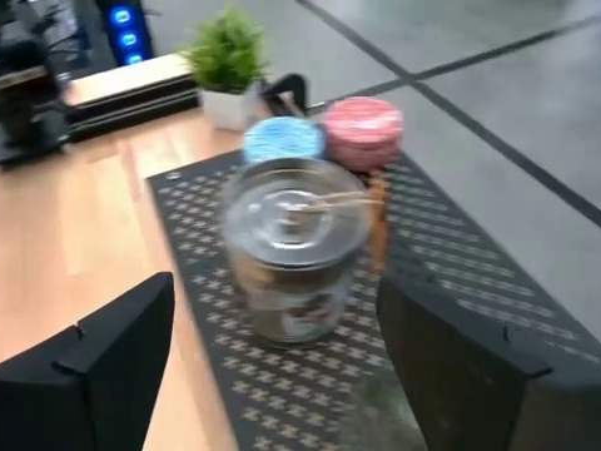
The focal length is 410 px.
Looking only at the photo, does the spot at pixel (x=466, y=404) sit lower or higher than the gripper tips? lower
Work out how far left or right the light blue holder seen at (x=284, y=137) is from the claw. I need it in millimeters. right by 22 millimeters
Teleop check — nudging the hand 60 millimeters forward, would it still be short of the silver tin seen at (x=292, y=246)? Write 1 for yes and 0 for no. 1
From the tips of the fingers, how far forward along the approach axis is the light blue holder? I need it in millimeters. 224 millimeters
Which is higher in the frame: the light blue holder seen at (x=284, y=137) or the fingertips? the light blue holder seen at (x=284, y=137)
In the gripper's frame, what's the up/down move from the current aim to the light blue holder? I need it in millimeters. up by 9 millimeters
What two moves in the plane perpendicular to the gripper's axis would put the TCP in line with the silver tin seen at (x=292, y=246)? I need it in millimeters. right by 13 millimeters; down by 21 millimeters
